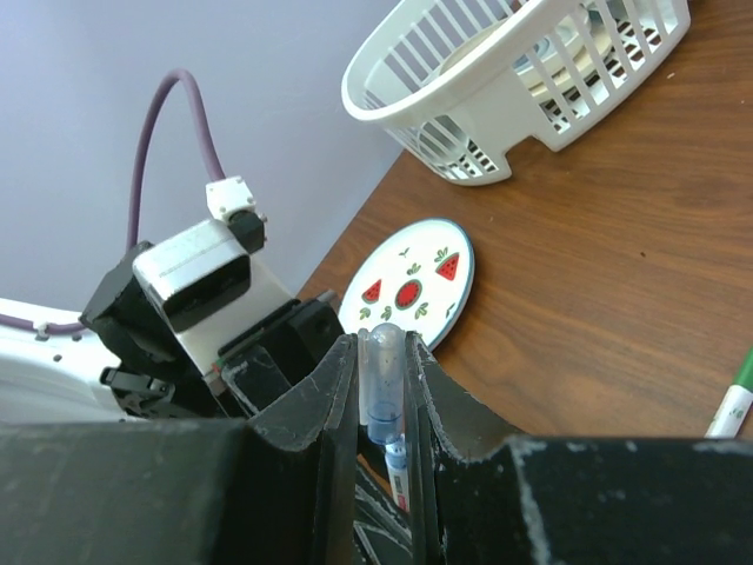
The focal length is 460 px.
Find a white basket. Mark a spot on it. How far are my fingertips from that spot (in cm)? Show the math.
Where the fingertips would meet: pixel (381, 345), depth ≈ 14.9 cm
White basket: pixel (432, 85), depth ≈ 41.5 cm
Forward = object depth - fingertip depth = 41.5 - 14.9 = 26.6 cm
Right of the fingertips ≈ 4.3 cm
Down from the fingertips ≈ -20.2 cm
Distance = √(forward² + right² + down²) = √(26.6² + 4.3² + (-20.2)²) = 33.7 cm
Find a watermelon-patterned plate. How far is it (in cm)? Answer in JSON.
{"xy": [412, 283], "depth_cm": 54.7}
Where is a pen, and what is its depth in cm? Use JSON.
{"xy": [735, 405], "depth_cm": 26.5}
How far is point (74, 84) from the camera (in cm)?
57.4
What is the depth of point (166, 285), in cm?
18.1
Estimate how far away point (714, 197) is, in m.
0.349
